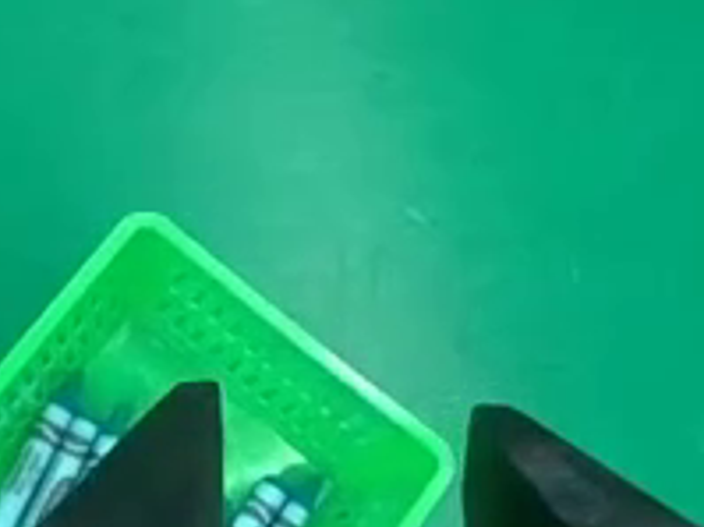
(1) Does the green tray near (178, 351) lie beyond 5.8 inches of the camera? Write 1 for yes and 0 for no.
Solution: 1
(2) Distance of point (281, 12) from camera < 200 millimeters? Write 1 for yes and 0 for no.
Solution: 0
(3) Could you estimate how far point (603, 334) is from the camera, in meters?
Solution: Estimated at 0.400 meters.
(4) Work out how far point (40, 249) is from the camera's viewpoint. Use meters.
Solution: I'd estimate 0.357 meters.
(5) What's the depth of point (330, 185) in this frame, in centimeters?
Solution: Roughly 38.8 centimeters from the viewpoint.
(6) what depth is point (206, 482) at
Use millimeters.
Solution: I'd say 85 millimeters.
